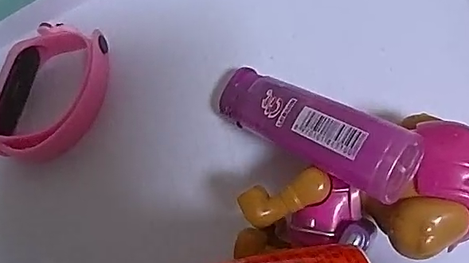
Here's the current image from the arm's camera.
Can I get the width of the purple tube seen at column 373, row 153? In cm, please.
Best guess: 1.9 cm.
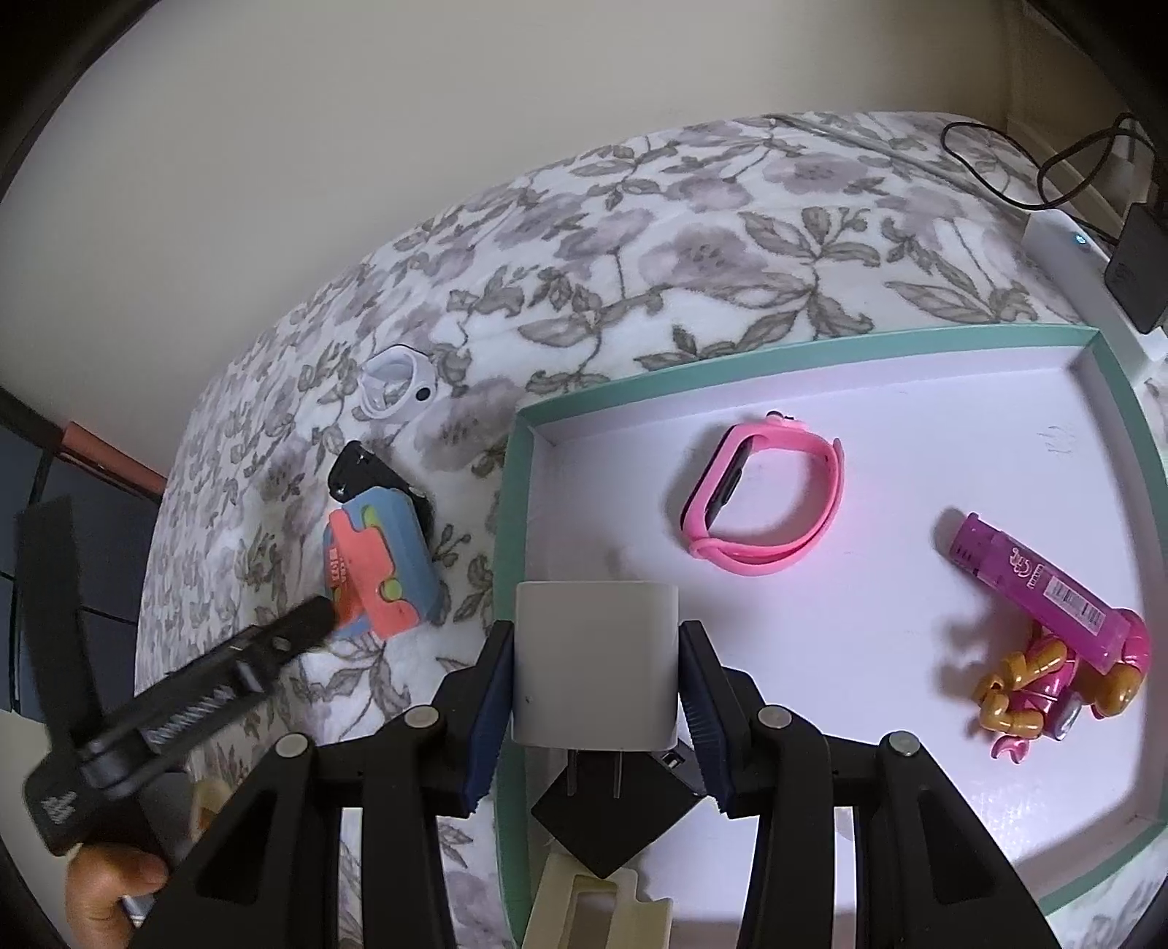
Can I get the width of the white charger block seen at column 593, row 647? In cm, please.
Best guess: 4.0 cm.
